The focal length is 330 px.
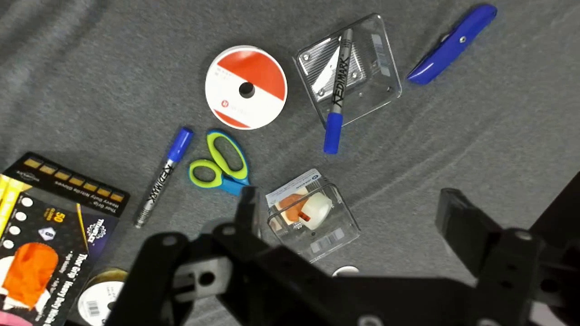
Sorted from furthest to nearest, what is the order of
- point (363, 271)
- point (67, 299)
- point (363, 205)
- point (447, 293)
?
point (363, 271)
point (363, 205)
point (67, 299)
point (447, 293)

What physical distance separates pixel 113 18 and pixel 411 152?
446 millimetres

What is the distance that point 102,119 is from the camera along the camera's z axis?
418 millimetres

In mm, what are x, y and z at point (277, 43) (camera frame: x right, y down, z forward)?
(-16, -154, 422)

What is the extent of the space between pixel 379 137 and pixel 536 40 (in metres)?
0.270

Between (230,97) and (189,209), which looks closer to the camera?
(230,97)

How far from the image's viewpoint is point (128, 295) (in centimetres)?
8.5

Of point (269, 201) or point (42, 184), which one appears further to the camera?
point (269, 201)

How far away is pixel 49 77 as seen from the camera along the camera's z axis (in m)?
0.386

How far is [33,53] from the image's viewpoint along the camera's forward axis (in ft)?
1.221

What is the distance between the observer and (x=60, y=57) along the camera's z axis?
379 mm

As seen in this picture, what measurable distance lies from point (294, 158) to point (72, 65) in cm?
30.1

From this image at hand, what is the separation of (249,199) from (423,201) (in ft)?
1.651

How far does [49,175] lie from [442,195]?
439mm

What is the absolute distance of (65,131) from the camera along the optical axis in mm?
414

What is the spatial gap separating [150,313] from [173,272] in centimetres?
1.7

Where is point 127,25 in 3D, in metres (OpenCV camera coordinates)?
(-0.186, -0.160, 0.381)

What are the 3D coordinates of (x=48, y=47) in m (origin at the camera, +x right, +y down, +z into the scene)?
(-0.269, -0.131, 0.371)

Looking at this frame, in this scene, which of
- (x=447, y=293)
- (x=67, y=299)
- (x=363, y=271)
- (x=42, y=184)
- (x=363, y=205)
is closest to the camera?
(x=447, y=293)

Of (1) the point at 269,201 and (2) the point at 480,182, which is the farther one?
(2) the point at 480,182

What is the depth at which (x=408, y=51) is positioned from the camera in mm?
462

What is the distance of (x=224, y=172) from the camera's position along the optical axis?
0.479 m

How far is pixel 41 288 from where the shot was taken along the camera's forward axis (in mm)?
424
